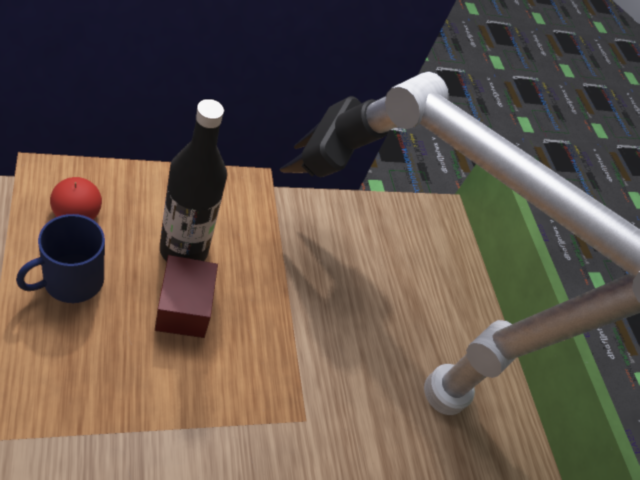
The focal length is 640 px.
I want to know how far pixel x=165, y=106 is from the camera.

Pixel x=165, y=106 sits about 1400 millimeters away.

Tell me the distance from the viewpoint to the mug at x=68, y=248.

It's roughly 918 millimeters from the lens.

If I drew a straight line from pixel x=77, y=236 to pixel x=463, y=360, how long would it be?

It comes to 567 millimeters.

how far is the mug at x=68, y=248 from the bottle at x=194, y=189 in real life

About 232 millimeters apart.

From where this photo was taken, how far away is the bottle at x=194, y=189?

Around 825 millimeters.

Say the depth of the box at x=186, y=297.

About 875 millimeters.

